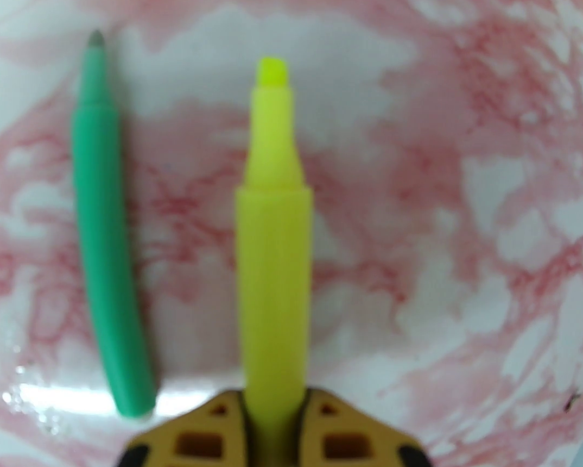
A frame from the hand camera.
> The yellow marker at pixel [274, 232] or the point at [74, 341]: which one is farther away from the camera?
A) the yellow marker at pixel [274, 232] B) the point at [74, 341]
B
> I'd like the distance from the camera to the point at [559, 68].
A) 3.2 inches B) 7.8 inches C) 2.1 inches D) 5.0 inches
D
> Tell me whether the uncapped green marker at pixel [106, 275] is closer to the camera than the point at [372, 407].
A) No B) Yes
B
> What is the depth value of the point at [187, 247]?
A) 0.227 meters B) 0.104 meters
B
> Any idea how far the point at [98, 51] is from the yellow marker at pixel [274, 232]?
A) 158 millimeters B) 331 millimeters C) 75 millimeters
C
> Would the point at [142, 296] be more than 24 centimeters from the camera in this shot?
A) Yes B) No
B
